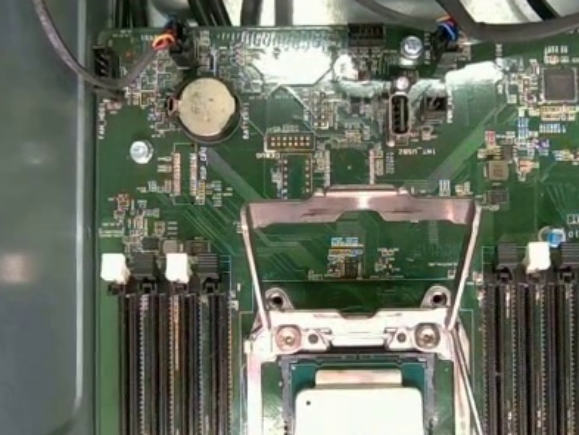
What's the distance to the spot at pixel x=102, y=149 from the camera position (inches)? 8.3
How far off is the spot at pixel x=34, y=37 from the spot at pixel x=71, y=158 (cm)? 3.9
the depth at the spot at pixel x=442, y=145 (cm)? 20.0
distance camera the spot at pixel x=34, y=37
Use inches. 7.0
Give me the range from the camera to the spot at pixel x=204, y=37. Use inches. 8.3
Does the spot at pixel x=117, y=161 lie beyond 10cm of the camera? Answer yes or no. Yes.
